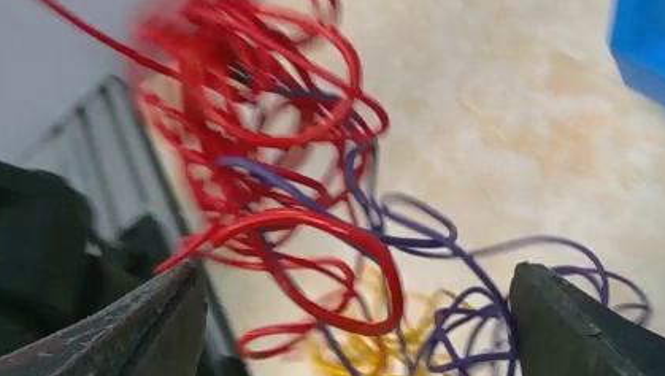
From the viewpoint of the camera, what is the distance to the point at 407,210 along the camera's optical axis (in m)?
0.387

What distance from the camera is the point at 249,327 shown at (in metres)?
0.409

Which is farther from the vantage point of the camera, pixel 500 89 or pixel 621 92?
pixel 500 89

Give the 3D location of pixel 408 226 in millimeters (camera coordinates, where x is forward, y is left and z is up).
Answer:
(377, -42, -21)

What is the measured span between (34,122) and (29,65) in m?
0.060

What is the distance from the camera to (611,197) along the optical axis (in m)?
0.320

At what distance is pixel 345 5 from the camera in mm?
524

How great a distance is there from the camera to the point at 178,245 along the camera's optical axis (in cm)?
48.3

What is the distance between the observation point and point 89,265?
0.377 m

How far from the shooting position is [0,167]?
35.9 centimetres

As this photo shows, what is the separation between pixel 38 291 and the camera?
0.340 metres

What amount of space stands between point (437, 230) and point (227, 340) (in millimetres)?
144

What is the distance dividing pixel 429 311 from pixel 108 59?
44.5cm

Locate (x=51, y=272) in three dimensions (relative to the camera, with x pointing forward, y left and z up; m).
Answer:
(0.348, 0.138, -0.041)

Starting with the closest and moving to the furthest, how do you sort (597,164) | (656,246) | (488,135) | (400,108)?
(656,246) < (597,164) < (488,135) < (400,108)

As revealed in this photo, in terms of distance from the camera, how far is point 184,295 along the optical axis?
13.2 cm

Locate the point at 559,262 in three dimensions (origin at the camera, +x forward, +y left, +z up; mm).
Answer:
(319, -108, -35)

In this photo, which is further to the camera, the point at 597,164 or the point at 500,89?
the point at 500,89

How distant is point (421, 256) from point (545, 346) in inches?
9.65

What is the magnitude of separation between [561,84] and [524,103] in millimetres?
22

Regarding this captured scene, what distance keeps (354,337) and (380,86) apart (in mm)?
172

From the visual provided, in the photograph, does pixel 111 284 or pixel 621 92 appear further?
pixel 111 284

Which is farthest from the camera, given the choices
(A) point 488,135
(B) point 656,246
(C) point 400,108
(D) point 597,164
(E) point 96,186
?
(E) point 96,186
